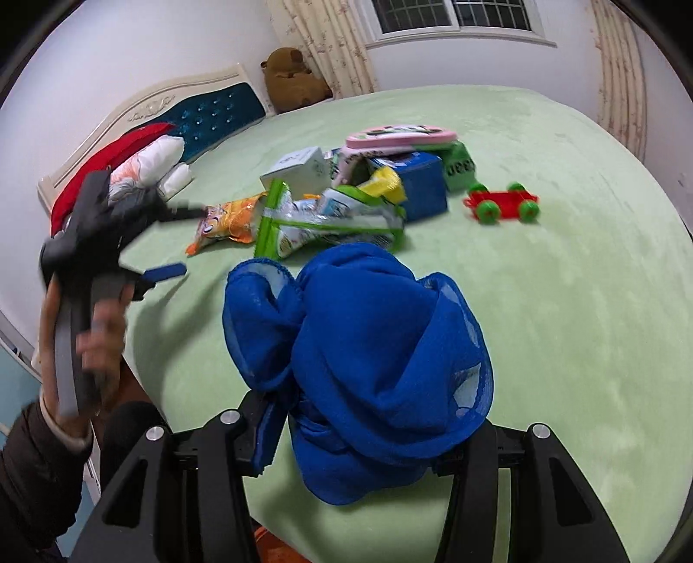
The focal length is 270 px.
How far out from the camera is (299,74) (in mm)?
1621

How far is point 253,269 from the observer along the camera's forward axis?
0.093 meters

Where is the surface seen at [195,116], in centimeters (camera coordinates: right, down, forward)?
(-102.0, -121.3, 125.9)

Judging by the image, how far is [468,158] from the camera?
0.209 metres

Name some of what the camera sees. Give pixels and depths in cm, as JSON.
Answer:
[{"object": "pink case", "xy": [399, 134], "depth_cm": 20.0}, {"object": "green-and-white wrapper", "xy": [321, 221], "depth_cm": 18.5}, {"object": "headboard", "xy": [173, 113], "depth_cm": 113.4}, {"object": "white box", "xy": [299, 169], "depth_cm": 24.8}, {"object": "orange pouch", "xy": [225, 221], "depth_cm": 27.5}, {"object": "blue box", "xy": [416, 182], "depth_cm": 19.1}]

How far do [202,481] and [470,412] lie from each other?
80 mm

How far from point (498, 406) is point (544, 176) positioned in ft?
0.845

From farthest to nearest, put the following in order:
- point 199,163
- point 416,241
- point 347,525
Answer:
point 199,163, point 416,241, point 347,525

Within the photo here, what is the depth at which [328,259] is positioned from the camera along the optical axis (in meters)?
0.089

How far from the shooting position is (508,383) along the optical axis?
108 mm

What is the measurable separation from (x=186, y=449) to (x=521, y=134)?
512 millimetres

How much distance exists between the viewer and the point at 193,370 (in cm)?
18.6

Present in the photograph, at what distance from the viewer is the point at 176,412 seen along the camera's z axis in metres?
0.165

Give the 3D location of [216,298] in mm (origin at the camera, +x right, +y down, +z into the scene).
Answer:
(-128, 0, 239)

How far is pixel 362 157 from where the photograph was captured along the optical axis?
215 millimetres

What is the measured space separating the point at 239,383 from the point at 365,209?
147mm

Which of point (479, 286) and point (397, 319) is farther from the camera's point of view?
point (479, 286)

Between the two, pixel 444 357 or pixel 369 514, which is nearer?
pixel 444 357
